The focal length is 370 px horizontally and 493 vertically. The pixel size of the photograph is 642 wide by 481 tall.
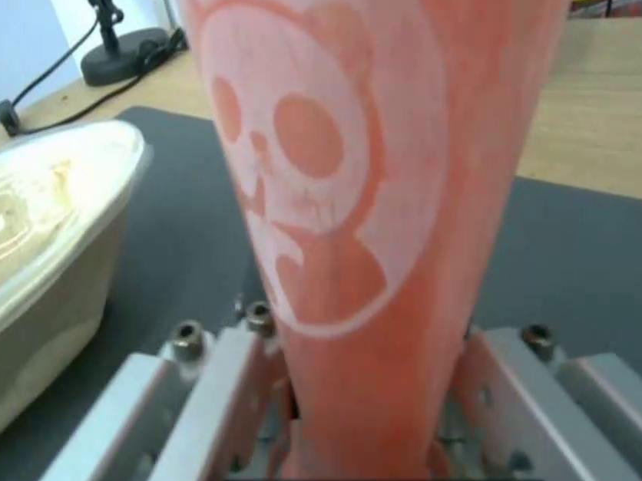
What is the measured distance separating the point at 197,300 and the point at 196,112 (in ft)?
0.800

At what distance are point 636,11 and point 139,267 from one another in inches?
29.38

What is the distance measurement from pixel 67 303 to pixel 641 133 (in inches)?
13.93

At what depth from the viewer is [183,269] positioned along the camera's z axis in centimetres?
24.7

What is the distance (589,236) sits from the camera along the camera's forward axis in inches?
8.10

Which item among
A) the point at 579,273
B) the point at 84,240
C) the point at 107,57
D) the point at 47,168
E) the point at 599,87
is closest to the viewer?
the point at 84,240

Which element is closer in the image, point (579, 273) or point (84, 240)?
point (84, 240)

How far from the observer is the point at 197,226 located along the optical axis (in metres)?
0.275

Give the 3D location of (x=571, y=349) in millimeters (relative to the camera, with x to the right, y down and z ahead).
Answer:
(109, 36, 167)

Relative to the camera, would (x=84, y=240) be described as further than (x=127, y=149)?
No

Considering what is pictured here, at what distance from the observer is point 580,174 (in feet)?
0.797

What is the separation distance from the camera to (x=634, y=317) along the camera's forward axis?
17.2 cm

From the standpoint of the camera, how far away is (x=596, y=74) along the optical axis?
32.0cm

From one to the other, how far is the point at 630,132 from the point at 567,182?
6.7cm

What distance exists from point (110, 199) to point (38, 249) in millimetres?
103

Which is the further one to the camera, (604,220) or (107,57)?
(107,57)

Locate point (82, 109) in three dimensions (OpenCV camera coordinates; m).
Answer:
(-0.333, -0.137, 0.499)

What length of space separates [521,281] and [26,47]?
108.1 cm

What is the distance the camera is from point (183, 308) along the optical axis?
0.223 m

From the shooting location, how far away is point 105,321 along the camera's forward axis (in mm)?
227

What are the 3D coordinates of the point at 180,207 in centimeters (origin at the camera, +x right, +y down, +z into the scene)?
(-11.4, -2.0, 29.6)

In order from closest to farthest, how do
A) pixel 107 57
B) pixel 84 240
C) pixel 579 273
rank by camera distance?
pixel 84 240, pixel 579 273, pixel 107 57

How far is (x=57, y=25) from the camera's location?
2.882 feet
